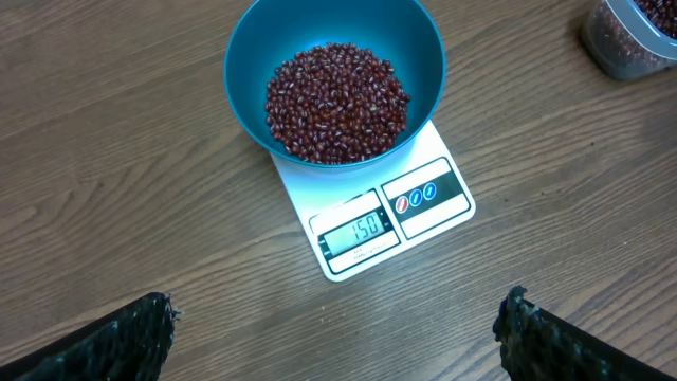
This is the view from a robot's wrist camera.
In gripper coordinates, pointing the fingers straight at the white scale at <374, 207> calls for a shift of 3 centimeters to the right and 8 centimeters down.
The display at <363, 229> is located 22 centimeters from the end effector's fingertips.
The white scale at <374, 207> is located 22 centimeters from the end effector's fingertips.
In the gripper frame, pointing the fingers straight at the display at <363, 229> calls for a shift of 2 centimeters to the right and 10 centimeters down.
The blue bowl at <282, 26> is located 28 centimeters from the end effector's fingertips.
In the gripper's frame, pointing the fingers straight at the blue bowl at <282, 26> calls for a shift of 5 centimeters to the left and 7 centimeters up.
